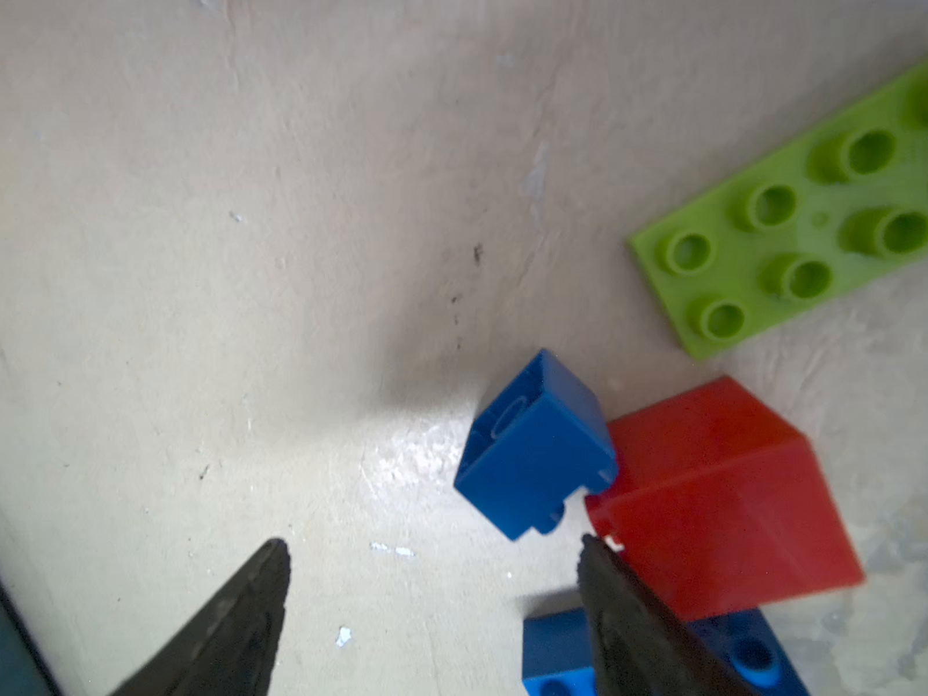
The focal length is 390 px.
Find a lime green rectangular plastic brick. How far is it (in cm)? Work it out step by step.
Pixel: (879, 187)
Opposite edges: (805, 132), (882, 275)
Span in pixels = √((882 − 805)² + (275 − 132)²) = 162 px
Physical span ≈ 3.1 cm
Depth = focal length × physical span / span in pixels = 390 × 3.1 / 162 = 7.5 cm
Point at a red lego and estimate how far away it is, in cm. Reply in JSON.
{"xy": [717, 508], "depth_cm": 7.9}
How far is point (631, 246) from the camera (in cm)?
9.9
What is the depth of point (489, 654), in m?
0.143
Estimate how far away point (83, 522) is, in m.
0.182
